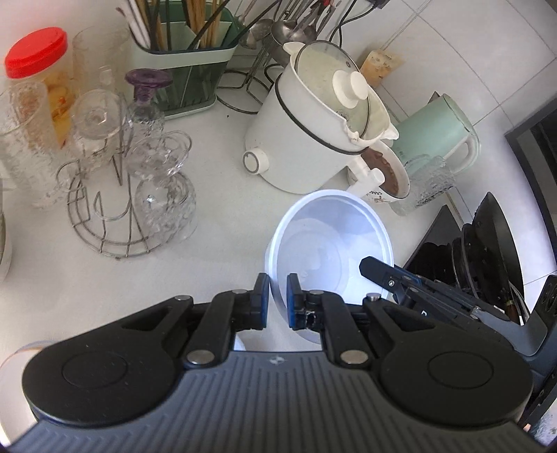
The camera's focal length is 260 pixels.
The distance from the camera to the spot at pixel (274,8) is 35.5cm.
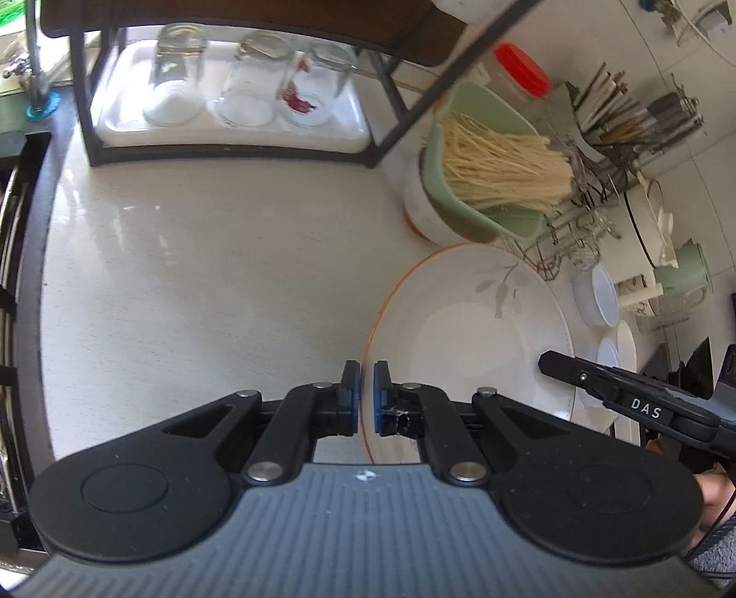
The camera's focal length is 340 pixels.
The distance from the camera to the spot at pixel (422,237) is 37.0cm.
